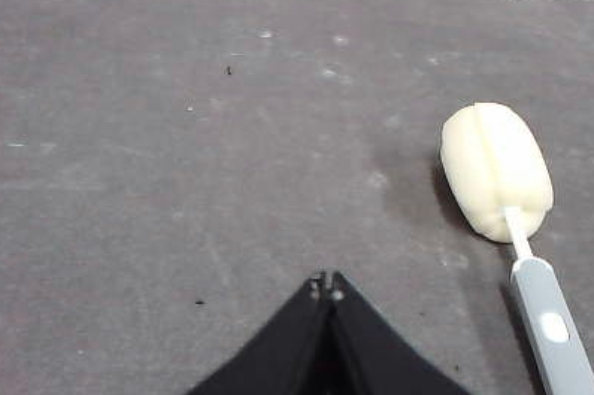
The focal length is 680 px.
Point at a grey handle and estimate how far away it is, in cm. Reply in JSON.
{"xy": [569, 377], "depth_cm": 26.1}
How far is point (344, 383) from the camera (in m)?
0.100
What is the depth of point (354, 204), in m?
0.371
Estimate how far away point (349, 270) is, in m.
0.323
